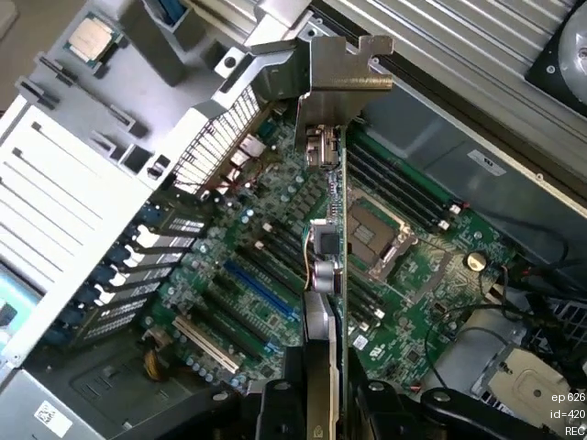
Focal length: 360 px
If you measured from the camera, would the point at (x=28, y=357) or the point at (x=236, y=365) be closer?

point at (x=28, y=357)

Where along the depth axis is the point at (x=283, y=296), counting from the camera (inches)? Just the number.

15.6

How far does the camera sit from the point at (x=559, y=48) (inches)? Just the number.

16.0

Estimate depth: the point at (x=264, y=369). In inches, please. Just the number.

15.3

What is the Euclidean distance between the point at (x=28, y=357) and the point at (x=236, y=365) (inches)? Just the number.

7.2

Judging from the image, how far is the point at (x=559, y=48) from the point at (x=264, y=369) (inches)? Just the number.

19.3

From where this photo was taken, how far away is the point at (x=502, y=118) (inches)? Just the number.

16.5

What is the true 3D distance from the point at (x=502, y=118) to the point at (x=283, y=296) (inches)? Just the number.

12.9

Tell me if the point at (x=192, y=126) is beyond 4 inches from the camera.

Yes

